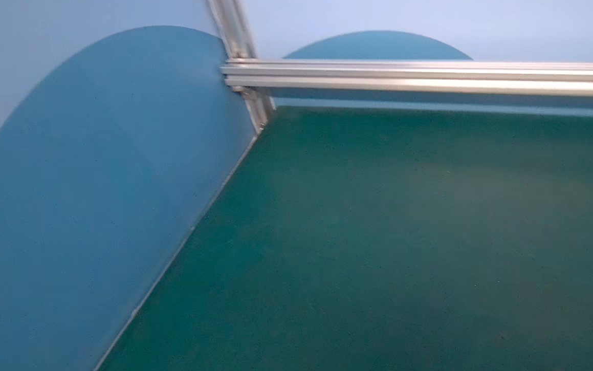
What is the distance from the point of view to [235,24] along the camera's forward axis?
1.732 feet

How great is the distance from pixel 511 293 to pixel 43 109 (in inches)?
17.68

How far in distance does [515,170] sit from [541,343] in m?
0.19

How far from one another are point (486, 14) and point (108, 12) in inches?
17.07

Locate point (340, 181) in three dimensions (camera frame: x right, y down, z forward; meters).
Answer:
(0.059, -0.005, 0.436)

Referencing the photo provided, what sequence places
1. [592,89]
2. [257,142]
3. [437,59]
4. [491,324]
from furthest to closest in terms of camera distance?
[257,142] > [437,59] > [592,89] > [491,324]

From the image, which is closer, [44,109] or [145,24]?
[44,109]

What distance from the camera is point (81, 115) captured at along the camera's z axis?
15.02 inches

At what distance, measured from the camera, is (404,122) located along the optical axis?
0.48m

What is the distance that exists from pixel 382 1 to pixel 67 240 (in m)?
0.43

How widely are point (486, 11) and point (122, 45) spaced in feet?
1.41

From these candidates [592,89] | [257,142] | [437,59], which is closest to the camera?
[592,89]

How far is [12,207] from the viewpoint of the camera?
341 millimetres

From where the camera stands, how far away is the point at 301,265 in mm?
373

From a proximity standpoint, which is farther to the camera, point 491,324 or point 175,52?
point 175,52

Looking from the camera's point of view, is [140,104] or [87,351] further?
[140,104]

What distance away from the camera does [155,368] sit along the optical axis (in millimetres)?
349

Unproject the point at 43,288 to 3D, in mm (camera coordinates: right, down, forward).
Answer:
(-218, 85, 366)

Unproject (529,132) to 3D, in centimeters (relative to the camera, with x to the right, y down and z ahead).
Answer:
(31.4, -6.6, 40.8)

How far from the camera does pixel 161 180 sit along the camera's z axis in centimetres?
46.1

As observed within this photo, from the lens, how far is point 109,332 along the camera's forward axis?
0.39 m

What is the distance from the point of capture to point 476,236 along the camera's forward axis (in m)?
0.33

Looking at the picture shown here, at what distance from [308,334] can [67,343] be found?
23.1cm
